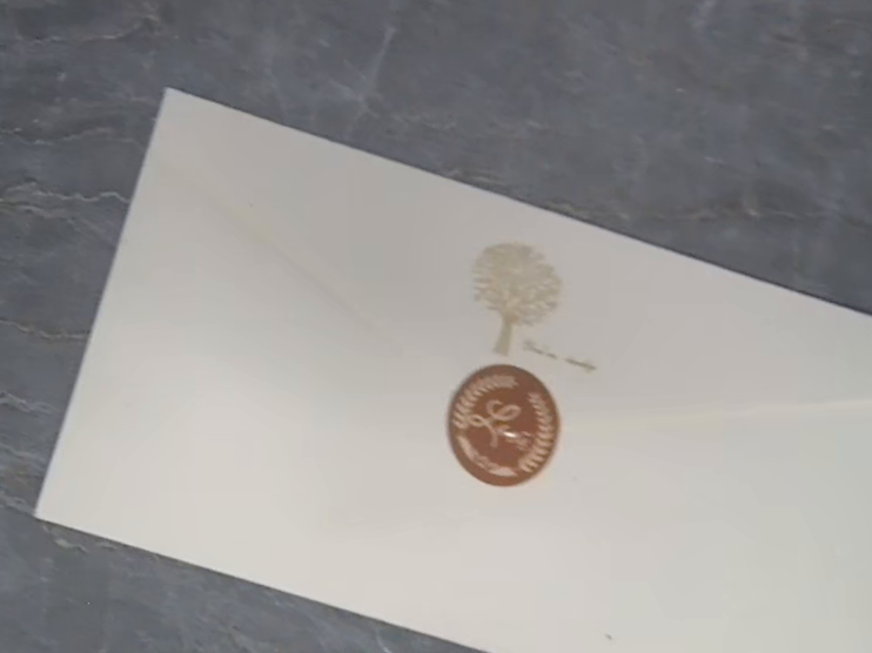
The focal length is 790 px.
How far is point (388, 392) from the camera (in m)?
0.207
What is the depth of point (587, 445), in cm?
20.9
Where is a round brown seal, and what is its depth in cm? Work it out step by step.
Location: (500, 410)
Edges: (448, 425), (558, 425)
Size in the image = 558 − 448 = 110 px
Real size ≈ 3.0 cm
Depth = focal length × real size / size in the image = 790 × 3.0 / 110 = 21.5 cm
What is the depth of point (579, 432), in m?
0.210
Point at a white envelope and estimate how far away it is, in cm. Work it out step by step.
Location: (679, 572)
Edges: (445, 639), (576, 221)
Size in the image = √((576 − 445)² + (639 − 221)²) = 438 px
Real size ≈ 11.0 cm
Depth = focal length × real size / size in the image = 790 × 11.0 / 438 = 19.8 cm
